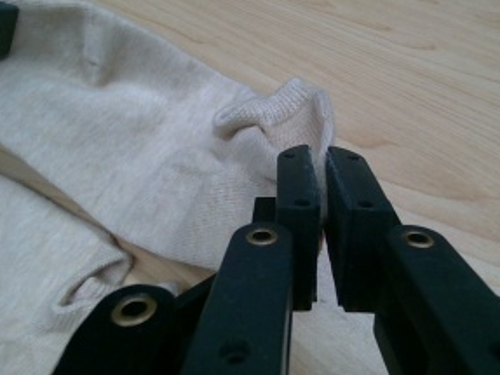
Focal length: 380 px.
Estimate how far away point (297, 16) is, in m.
0.264
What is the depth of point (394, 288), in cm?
6.4
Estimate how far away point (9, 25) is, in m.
0.132
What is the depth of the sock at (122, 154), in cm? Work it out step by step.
Actual size ≈ 8.0 cm
Edges: (98, 221), (164, 41)
Size in the image = sqrt((164 - 98)^2 + (221 - 41)^2) = 192 px
Depth = focal length * actual size / size in the image = 380 * 8.0 / 192 = 15.8 cm
